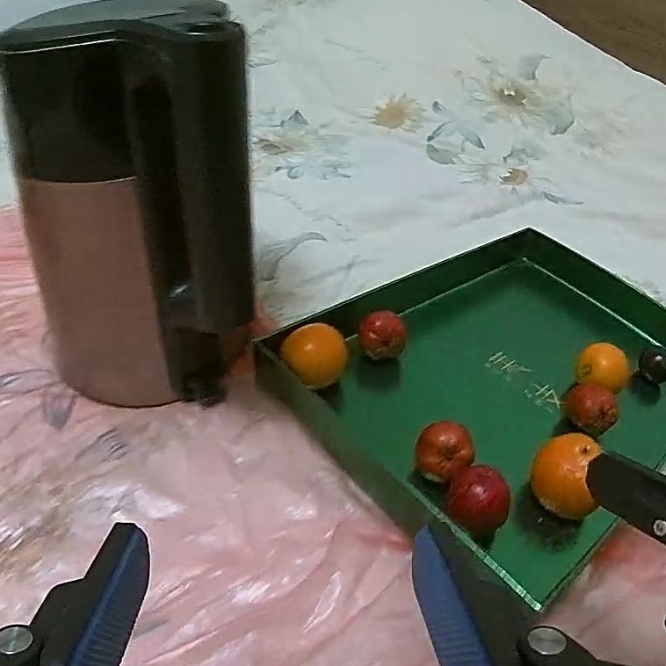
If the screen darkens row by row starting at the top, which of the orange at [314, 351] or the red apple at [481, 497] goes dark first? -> the orange
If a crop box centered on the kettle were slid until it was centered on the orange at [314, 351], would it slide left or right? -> right
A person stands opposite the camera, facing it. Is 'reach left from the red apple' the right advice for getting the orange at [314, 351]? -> no
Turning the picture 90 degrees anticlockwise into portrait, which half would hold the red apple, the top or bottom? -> top
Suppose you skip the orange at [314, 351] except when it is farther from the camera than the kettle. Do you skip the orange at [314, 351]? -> no
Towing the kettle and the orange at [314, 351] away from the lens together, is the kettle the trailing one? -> yes
